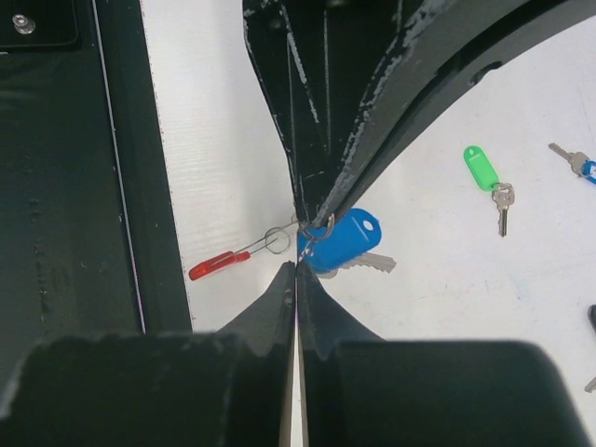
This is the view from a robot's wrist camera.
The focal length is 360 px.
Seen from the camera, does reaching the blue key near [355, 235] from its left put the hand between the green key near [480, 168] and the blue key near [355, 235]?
no
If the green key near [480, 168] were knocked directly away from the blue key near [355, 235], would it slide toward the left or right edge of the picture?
right
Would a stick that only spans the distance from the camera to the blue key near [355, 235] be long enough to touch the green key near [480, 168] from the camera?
no
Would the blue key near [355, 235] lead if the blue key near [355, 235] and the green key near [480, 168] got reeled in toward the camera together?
yes
